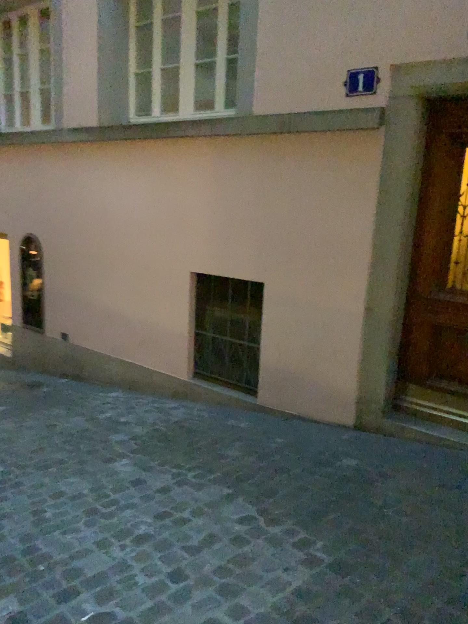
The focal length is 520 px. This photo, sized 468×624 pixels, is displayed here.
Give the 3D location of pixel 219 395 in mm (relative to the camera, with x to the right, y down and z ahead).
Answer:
(-114, 750, 4344)

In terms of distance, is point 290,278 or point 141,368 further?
point 141,368

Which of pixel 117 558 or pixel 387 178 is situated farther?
pixel 387 178

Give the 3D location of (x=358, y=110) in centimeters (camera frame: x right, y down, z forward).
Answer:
(78, -122, 324)

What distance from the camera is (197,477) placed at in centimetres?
294

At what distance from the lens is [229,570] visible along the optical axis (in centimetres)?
210

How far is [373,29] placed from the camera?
124 inches

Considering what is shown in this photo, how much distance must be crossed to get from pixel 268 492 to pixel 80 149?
3.71 metres

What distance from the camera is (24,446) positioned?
11.6 ft

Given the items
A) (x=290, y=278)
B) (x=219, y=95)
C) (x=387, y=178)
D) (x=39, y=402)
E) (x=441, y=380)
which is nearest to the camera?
(x=387, y=178)

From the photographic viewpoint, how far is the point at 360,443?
3.26 m

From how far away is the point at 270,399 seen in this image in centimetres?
394

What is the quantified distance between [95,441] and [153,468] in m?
0.67

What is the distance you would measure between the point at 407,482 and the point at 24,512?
1984mm

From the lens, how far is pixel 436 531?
2.30 metres

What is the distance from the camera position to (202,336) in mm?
4461

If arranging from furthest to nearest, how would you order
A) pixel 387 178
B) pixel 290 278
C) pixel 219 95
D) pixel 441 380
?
pixel 219 95 → pixel 290 278 → pixel 441 380 → pixel 387 178

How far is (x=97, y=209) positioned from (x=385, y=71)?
9.42 ft

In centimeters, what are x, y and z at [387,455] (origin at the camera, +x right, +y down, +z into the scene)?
(91, 89, 307)

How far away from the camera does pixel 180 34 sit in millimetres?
4406

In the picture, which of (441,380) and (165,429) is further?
(165,429)

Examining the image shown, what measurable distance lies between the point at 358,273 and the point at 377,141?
83 centimetres

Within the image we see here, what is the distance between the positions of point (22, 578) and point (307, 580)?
1.16m
